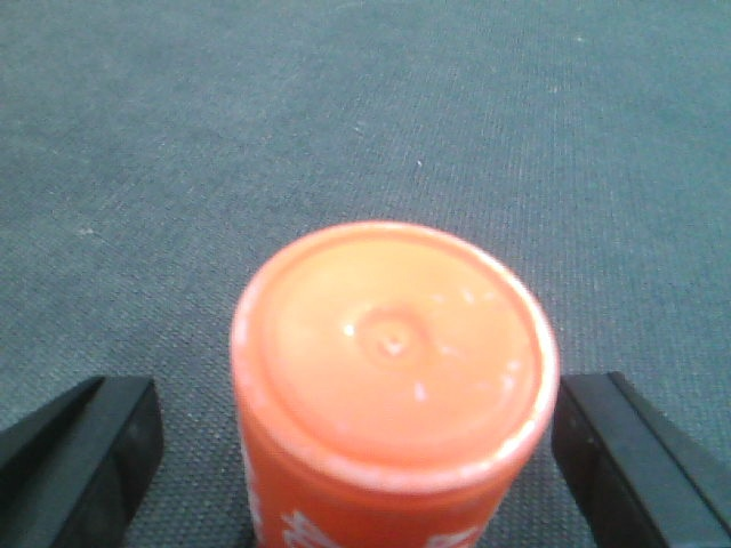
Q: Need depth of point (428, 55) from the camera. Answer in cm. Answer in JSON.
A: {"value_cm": 29.8}
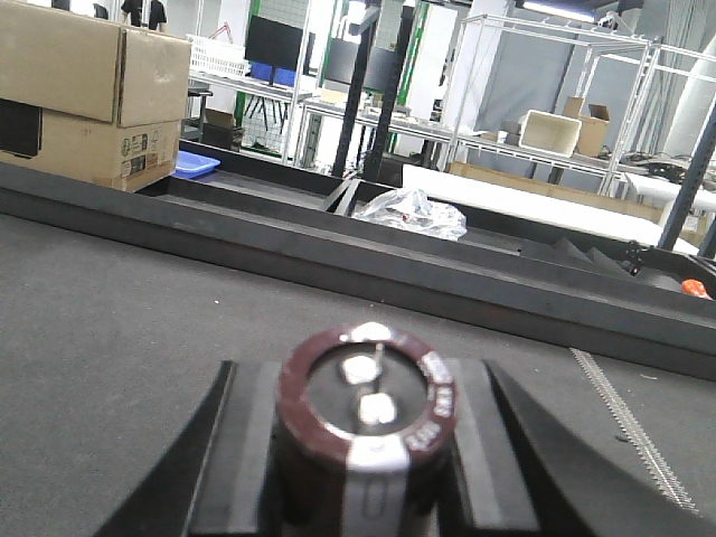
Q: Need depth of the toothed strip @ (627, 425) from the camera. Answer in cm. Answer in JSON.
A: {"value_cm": 61.6}
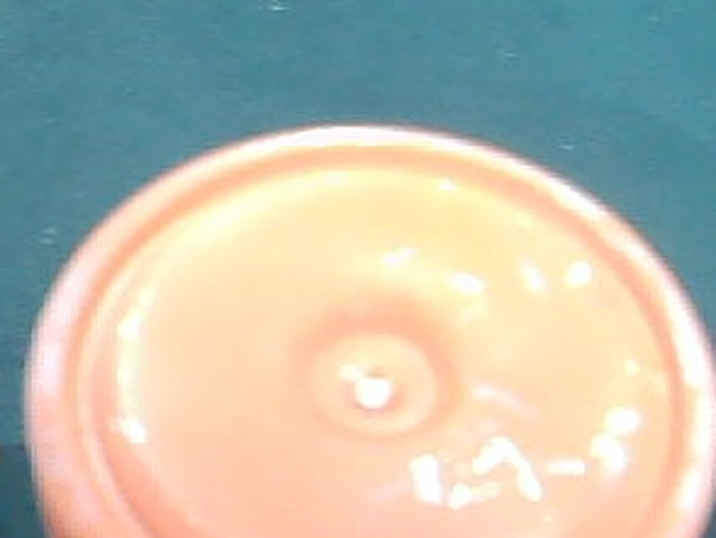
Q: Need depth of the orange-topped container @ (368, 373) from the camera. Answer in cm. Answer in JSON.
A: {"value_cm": 8.7}
